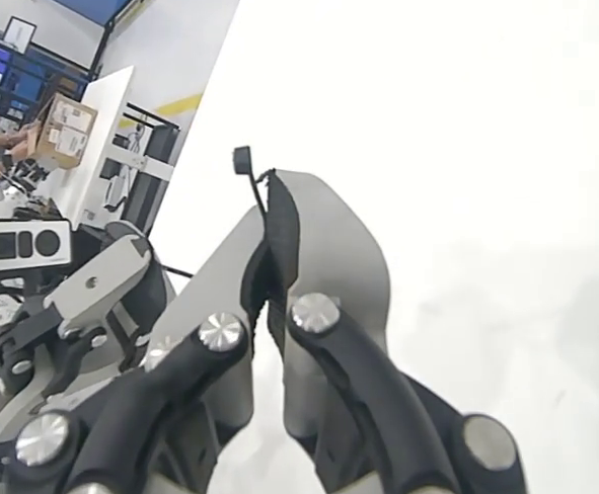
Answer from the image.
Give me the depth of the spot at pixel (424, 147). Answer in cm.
30.0 cm.

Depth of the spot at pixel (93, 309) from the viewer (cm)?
20.5 cm.

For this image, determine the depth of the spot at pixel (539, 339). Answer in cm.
21.8 cm.

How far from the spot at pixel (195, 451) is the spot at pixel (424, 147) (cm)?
26.2 cm.

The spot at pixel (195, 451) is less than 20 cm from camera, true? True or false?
True.

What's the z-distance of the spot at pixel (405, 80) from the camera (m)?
0.327 m.

